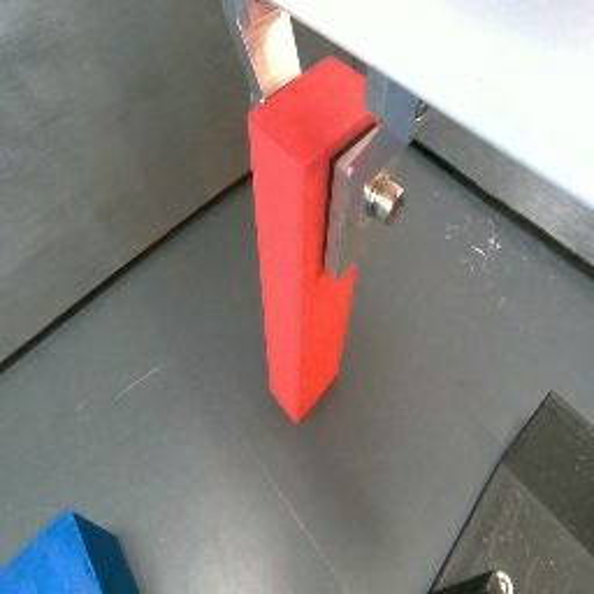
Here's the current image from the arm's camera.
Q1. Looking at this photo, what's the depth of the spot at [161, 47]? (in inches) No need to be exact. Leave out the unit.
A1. 11

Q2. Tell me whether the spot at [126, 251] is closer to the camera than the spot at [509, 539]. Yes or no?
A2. No

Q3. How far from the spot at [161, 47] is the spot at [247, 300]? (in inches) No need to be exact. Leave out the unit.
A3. 6

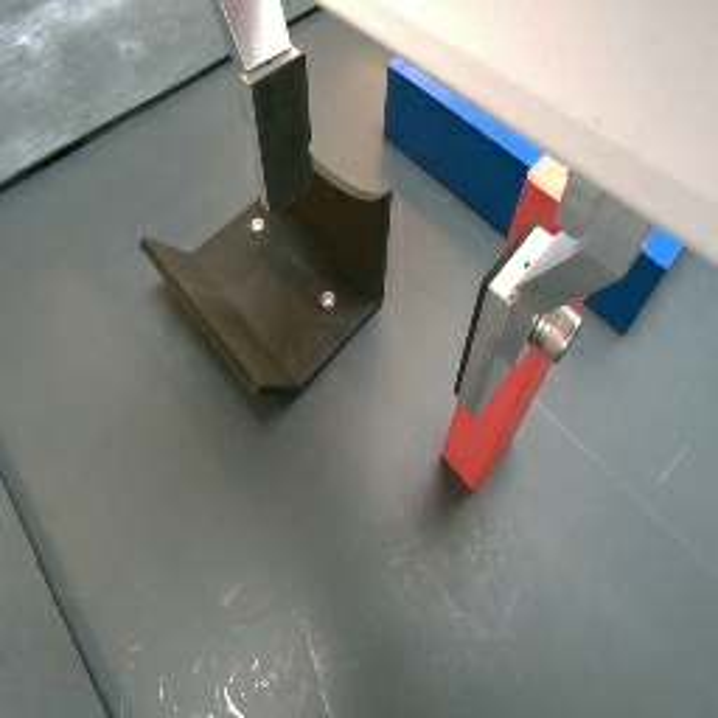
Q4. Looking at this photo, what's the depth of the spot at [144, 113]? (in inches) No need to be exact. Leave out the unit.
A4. 16

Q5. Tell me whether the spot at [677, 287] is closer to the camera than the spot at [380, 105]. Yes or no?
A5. Yes

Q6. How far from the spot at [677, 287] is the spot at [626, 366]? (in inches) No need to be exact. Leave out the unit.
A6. 3

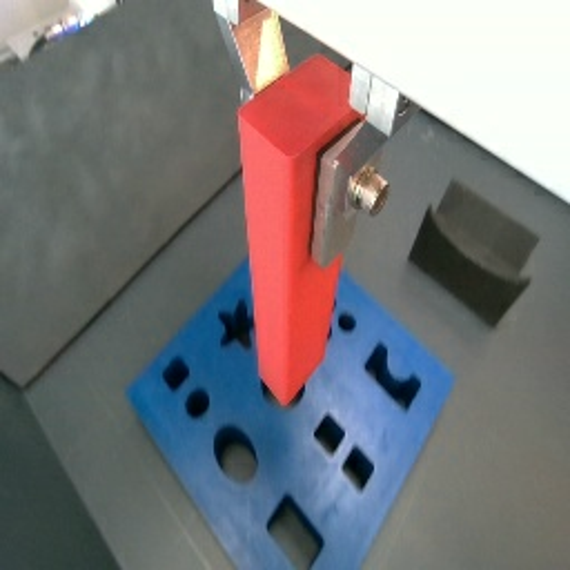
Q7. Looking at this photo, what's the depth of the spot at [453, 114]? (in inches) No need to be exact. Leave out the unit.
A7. 3

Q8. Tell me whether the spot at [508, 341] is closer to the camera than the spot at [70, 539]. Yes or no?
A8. No

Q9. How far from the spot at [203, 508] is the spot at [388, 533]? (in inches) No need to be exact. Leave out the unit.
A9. 7

